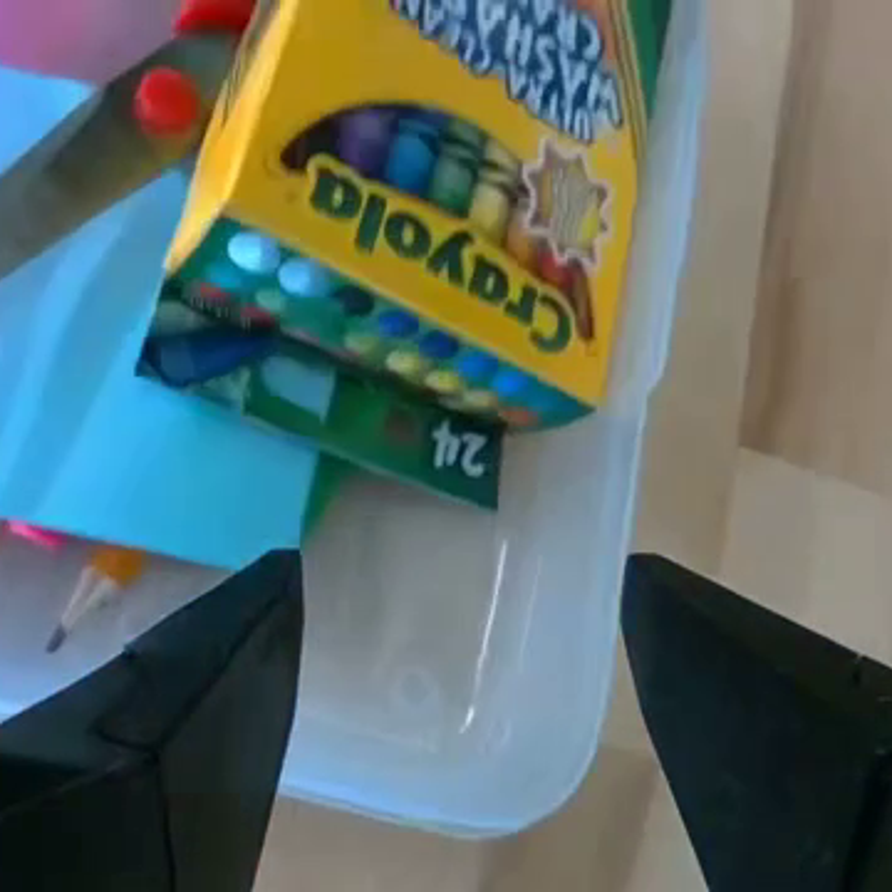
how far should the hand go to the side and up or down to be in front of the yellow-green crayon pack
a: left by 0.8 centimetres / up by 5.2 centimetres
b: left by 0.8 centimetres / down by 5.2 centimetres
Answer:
a
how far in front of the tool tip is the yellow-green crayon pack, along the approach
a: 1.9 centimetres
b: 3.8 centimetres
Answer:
a
